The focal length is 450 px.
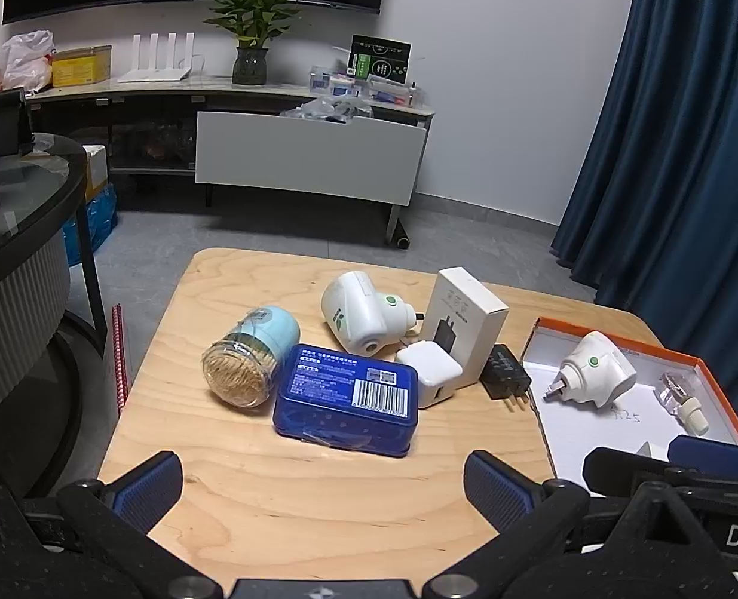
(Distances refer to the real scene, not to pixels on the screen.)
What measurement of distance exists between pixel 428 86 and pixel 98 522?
5.206 ft

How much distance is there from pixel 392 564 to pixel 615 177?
1.472m

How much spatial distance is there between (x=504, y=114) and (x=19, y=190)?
1.509 metres

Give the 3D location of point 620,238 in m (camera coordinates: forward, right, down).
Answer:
(1.325, 0.845, -0.226)

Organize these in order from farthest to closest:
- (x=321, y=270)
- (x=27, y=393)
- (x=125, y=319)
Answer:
(x=125, y=319), (x=27, y=393), (x=321, y=270)

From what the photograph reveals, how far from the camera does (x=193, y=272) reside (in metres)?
0.395

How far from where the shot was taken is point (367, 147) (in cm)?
108.9

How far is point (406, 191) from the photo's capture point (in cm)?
116.6

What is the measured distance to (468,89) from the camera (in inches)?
56.12

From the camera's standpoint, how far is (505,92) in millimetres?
1429

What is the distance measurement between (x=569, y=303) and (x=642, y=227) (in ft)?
3.100

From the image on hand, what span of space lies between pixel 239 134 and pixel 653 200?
46.66 inches

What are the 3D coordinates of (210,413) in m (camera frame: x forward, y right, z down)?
(0.263, -0.100, 0.071)

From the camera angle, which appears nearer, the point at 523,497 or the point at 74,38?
the point at 523,497

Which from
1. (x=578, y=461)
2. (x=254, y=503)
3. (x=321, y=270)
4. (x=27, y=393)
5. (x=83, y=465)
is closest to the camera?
(x=254, y=503)

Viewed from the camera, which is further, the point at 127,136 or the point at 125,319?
the point at 127,136

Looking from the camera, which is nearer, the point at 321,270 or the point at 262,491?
the point at 262,491

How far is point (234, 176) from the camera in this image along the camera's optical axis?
3.573 ft

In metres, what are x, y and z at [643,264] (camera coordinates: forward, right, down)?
(1.226, 0.873, -0.137)

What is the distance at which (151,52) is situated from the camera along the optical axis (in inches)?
46.21

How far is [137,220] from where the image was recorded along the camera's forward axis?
121.8 cm

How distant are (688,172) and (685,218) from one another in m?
0.156

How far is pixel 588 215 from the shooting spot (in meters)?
1.462
